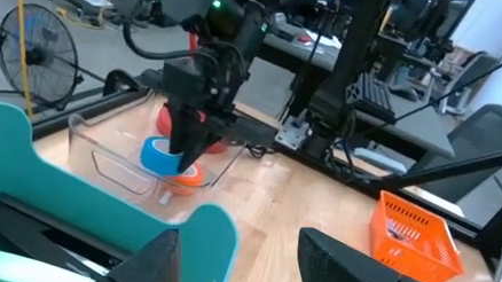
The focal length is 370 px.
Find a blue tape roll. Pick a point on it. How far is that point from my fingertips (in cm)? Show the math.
Where the fingertips would meet: pixel (237, 240), depth ≈ 11.0 cm
Blue tape roll: pixel (161, 162), depth ≈ 46.5 cm
Ahead = object depth − fingertip depth = 46.5 − 11.0 = 35.5 cm
Right of the fingertips ≈ -6.3 cm
Down from the fingertips ≈ -3.6 cm
Distance = √(ahead² + right² + down²) = √(35.5² + (-6.3)² + (-3.6)²) = 36.2 cm
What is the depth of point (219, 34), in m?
0.392
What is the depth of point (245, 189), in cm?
60.3
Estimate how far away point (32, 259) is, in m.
0.321
